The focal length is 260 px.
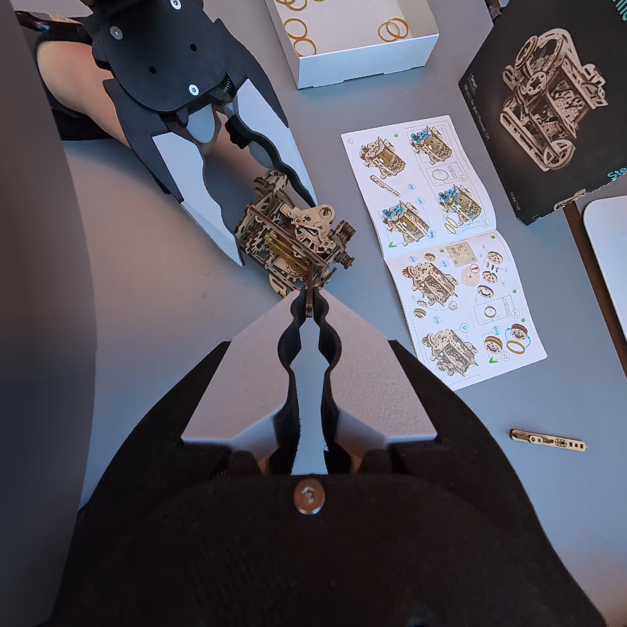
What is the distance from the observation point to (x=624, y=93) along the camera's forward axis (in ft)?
0.653

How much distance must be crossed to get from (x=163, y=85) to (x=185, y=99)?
1.3 centimetres

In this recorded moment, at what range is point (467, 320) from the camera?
280 mm

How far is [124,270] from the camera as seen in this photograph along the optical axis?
0.253 meters

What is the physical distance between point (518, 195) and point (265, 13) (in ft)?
1.205

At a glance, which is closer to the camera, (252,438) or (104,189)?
(252,438)

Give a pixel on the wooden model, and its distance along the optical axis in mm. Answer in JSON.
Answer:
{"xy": [292, 242], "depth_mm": 214}

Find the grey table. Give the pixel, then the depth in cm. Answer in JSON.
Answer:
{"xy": [169, 305], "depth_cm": 25.2}

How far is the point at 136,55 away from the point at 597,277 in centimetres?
47.8

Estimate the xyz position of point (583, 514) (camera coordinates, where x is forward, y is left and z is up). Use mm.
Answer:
(263, -270, -201)

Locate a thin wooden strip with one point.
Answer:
(309, 292)

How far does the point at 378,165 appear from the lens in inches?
11.77

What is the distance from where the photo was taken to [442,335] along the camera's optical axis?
27.5cm

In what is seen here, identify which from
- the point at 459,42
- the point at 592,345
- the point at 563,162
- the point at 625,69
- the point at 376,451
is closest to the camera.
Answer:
the point at 376,451

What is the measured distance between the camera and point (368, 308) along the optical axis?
0.273 m

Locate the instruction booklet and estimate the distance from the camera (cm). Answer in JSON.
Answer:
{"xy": [441, 250], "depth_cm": 28.9}

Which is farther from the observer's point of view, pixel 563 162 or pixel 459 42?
pixel 459 42

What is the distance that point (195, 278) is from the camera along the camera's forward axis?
0.849 ft

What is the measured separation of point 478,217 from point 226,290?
0.287 metres

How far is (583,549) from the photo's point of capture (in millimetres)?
258

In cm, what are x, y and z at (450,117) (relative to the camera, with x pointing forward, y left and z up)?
(32.1, -16.7, 23.9)
